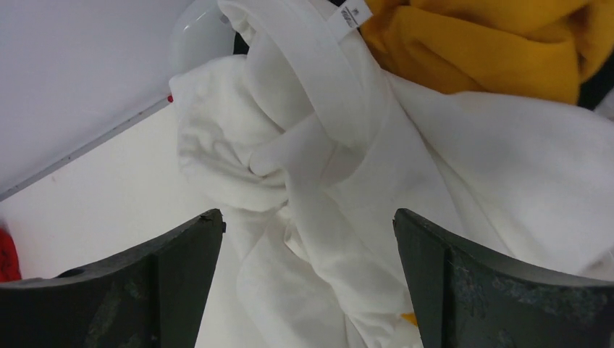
20 cm: is pixel [156, 261] farther than that from the camera? Yes or no?
Answer:
No.
From where this photo was taken, how far away is pixel [254, 149]? Tell me briefly.
Answer:
About 21.7 cm.
How far from the camera would you say the white shirt at [434, 182] is? Tell me briefly.
Answer:
That's 17.0 cm.
Which object has the greater depth, pixel [439, 299] or pixel [509, 53]? Tell me briefly.
Answer:
Pixel [509, 53] is more distant.
the depth at pixel [432, 43]? Tell me briefly.
Answer:
Its depth is about 17.1 cm.
What is the depth value of pixel [289, 77]? Tell me briefly.
Answer:
The depth is 19.3 cm.
